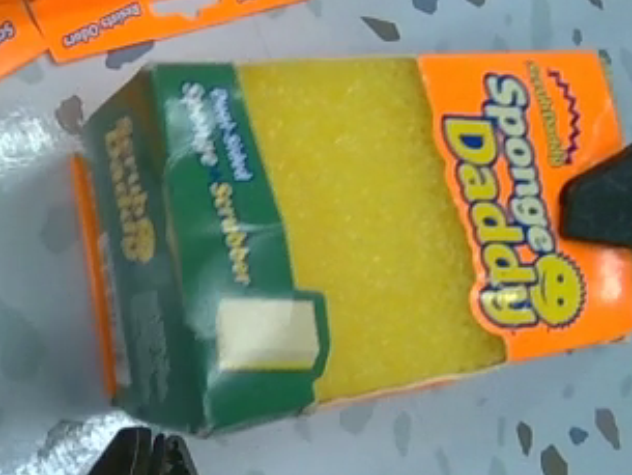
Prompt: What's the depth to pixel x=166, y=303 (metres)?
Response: about 0.153 metres

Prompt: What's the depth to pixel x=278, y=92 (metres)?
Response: about 0.165 metres

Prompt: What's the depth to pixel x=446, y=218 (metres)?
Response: about 0.179 metres

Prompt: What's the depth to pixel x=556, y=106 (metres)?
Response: about 0.200 metres

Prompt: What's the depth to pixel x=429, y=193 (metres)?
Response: about 0.179 metres

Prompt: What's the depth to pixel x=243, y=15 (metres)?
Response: about 0.260 metres

